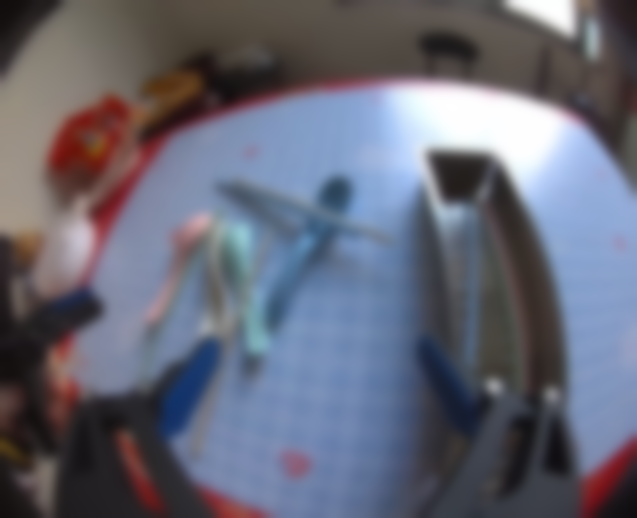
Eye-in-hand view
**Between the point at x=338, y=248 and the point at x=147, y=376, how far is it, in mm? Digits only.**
247

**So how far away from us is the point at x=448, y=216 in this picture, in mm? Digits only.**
206

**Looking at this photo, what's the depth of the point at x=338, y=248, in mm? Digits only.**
219

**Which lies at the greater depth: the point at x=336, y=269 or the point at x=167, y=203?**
point at x=167, y=203

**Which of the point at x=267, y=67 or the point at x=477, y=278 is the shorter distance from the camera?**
point at x=477, y=278

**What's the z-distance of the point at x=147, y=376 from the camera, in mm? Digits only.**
200

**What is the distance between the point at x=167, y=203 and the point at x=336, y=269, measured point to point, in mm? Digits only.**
299

